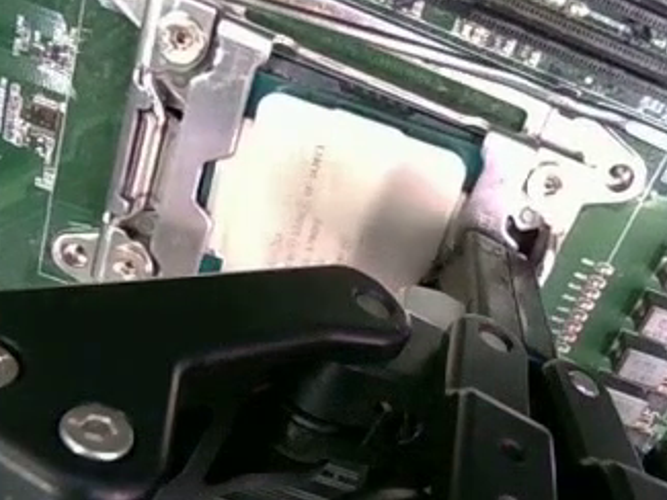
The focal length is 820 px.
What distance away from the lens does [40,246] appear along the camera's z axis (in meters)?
0.174

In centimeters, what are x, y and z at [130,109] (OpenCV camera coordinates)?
(-3.6, -2.5, 15.4)

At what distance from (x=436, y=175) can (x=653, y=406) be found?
0.233 ft

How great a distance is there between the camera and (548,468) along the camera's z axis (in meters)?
0.088

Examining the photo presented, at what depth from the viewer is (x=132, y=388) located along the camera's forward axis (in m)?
0.080

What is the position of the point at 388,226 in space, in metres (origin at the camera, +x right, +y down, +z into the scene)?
(0.010, -0.004, 0.153)

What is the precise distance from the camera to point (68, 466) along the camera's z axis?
68 millimetres

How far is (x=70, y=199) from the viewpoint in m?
0.169

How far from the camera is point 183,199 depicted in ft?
0.517

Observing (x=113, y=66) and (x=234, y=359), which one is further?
(x=113, y=66)

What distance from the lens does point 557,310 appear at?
162 millimetres

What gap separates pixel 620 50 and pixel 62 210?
110 mm

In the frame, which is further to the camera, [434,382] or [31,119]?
[31,119]

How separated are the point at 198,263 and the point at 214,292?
2.54 inches

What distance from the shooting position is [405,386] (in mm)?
108

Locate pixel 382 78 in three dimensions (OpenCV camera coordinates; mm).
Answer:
(9, -30, 146)

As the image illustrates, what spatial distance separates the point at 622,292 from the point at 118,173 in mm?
100

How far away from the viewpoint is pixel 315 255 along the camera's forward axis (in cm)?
16.1

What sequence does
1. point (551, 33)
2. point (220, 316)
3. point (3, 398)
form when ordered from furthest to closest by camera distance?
point (551, 33) → point (220, 316) → point (3, 398)

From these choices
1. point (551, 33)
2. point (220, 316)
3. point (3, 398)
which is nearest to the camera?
point (3, 398)

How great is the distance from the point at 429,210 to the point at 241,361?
0.222 feet

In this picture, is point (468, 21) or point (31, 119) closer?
point (468, 21)

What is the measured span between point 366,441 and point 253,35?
0.073 meters
